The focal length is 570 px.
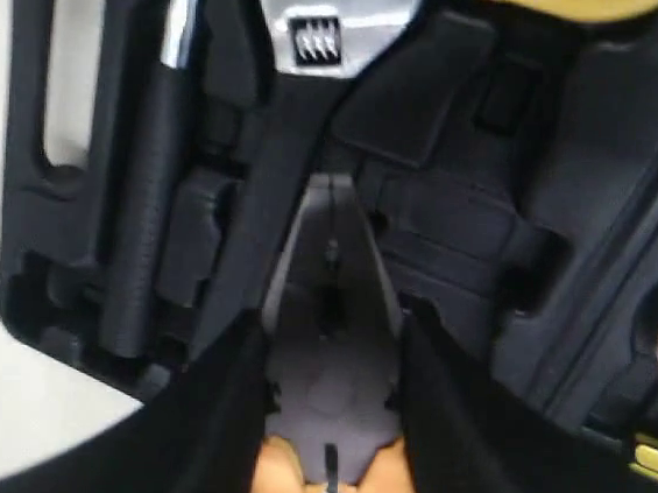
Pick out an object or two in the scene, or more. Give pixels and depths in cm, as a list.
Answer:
- hammer [144,210]: 22.1 cm
- adjustable wrench [325,23]: 17.3 cm

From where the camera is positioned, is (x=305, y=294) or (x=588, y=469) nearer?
(x=588, y=469)

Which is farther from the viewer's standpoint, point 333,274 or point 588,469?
point 333,274

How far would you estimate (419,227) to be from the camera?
0.216 metres

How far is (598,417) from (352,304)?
0.147 m

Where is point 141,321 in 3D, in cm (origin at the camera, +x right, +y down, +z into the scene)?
(-8.0, 3.2, 24.6)

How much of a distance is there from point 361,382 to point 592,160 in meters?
0.111

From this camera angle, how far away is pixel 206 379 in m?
0.086

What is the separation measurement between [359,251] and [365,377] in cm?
2.5

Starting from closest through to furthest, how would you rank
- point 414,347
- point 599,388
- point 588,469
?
point 588,469 < point 414,347 < point 599,388

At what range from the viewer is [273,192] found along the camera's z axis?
0.202 m

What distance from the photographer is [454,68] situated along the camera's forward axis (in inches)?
6.51

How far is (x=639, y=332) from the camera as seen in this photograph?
181mm

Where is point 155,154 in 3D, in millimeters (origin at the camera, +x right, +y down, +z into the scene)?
(-65, -34, 211)

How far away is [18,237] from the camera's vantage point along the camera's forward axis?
0.829 feet

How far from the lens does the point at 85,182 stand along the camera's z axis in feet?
0.731

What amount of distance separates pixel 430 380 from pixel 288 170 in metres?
0.120

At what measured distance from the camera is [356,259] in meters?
0.106
